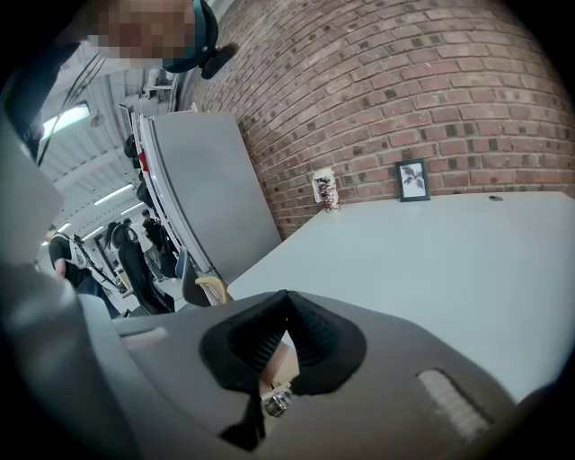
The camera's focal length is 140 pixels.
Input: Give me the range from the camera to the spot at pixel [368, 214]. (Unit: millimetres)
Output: It's about 438 millimetres away.
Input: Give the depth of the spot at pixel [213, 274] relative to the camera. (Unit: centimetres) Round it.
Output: 62 centimetres, roughly.
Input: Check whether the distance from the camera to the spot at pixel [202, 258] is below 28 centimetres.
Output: nope
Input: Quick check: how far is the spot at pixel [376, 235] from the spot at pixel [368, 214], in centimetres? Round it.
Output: About 16 centimetres apart.
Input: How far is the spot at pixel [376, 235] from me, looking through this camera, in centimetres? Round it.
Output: Approximately 31 centimetres.
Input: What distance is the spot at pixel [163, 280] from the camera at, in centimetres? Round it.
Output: Close to 256 centimetres.
